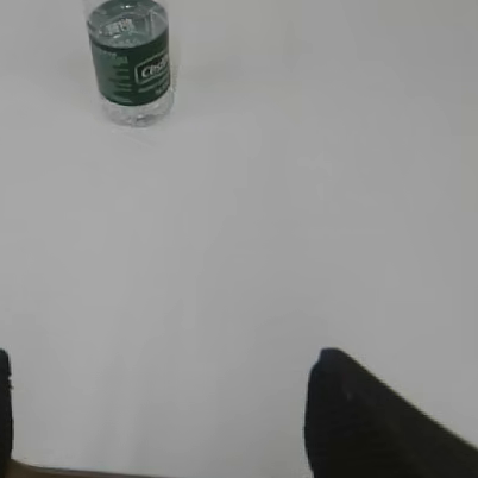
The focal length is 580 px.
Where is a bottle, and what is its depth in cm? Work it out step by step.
Pixel: (126, 13)
Edges: (93, 56), (169, 50)
Span in pixels = sqrt((169 - 93)^2 + (56 - 50)^2) = 76 px
Actual span: about 5.9 cm
Distance = focal length * actual span / span in pixels = 580 * 5.9 / 76 = 45.0 cm
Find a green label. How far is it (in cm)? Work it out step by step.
Pixel: (131, 73)
Edges: (97, 73), (169, 65)
Span in pixels = sqrt((169 - 97)^2 + (73 - 65)^2) = 72 px
Actual span: about 5.8 cm
Distance = focal length * actual span / span in pixels = 580 * 5.8 / 72 = 46.7 cm
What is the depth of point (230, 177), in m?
0.460
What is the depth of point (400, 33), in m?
0.535
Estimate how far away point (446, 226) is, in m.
0.418
